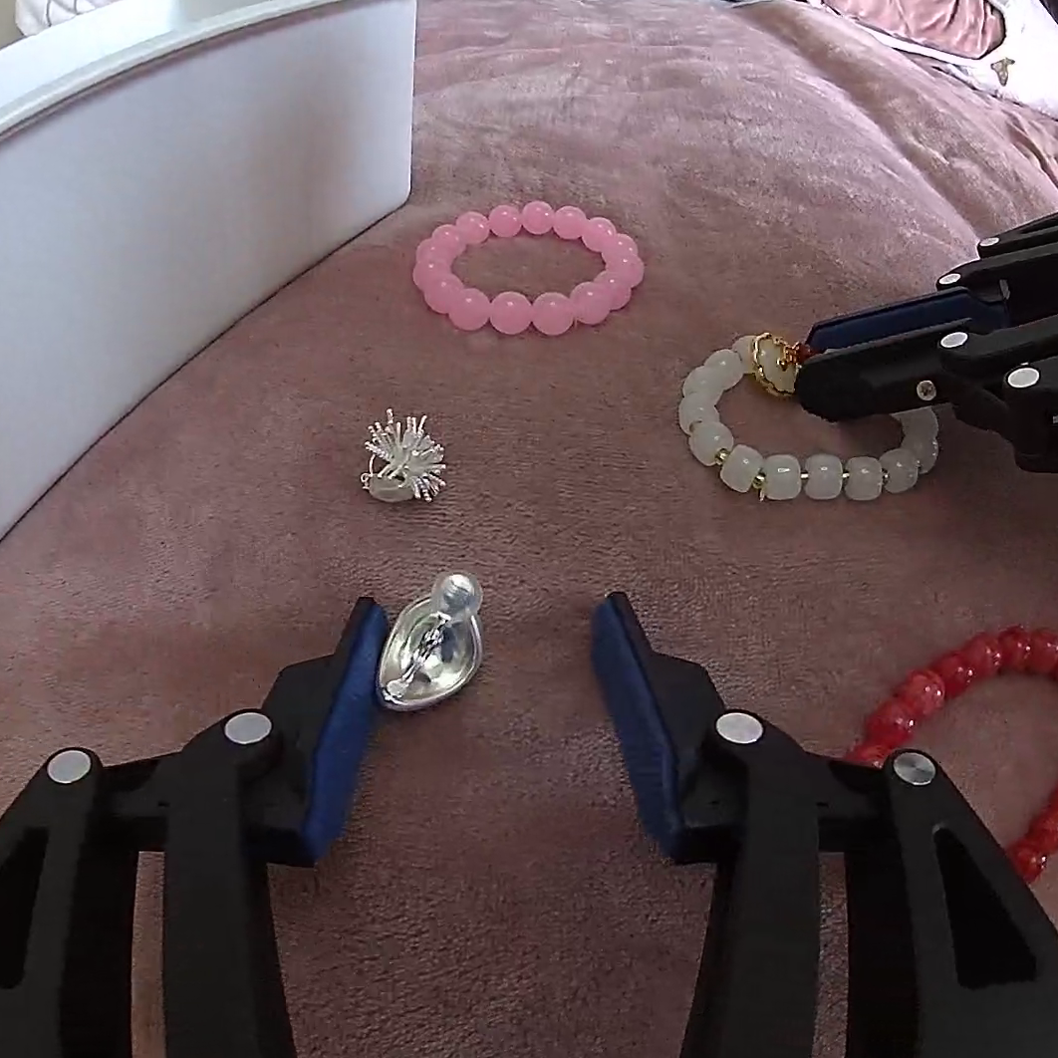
Suppose the image is cut down the middle and the two halves trade places. Would the part of the white box at (10, 293) then sit in the left-hand half? Return JSON.
Answer: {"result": "no"}
Reading the image line by line, starting at the top like a page of text, which of the spiky silver earring at (404, 458) or the silver heart earring at (433, 656) comes later? Return JSON.
Answer: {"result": "the silver heart earring"}
